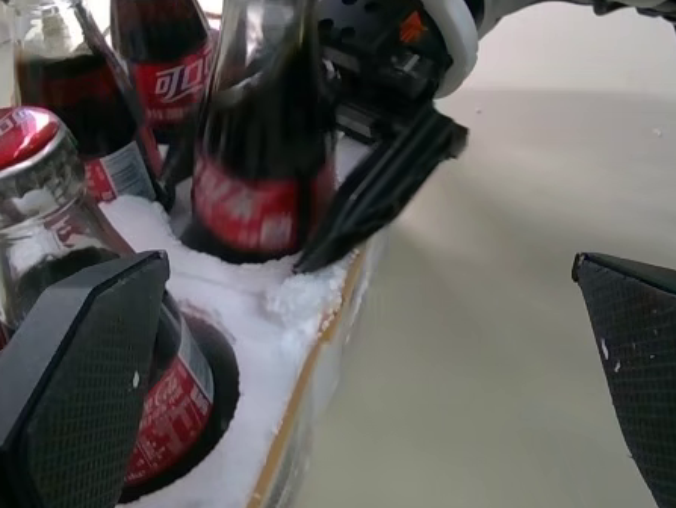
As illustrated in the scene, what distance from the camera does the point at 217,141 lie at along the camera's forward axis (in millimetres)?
195

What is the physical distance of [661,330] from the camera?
7.9 cm

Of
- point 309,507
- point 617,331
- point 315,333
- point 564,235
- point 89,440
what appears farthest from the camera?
point 564,235

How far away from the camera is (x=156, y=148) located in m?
0.252

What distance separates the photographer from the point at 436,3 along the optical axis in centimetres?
20.2

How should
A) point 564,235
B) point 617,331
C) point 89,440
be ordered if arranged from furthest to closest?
1. point 564,235
2. point 617,331
3. point 89,440

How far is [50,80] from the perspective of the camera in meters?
0.210

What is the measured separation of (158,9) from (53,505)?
0.251 metres

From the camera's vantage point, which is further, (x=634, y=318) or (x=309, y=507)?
(x=309, y=507)

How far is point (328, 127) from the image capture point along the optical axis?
198 millimetres

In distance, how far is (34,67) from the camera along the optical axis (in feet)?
0.678

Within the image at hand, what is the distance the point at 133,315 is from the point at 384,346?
210mm

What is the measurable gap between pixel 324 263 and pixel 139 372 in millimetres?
110

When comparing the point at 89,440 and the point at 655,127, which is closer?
the point at 89,440

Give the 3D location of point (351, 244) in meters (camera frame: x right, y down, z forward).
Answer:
(0.004, -0.003, 0.197)

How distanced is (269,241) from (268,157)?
3.2cm

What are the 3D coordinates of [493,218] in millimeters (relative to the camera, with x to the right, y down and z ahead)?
(89, -21, 346)

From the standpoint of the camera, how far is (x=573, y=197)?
359 millimetres

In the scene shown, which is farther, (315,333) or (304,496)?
(304,496)

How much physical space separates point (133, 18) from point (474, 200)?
0.212m

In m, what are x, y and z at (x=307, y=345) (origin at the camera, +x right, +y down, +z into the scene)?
(-0.009, 0.027, 0.179)

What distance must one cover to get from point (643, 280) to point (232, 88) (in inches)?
5.33

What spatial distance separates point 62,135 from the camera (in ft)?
0.419
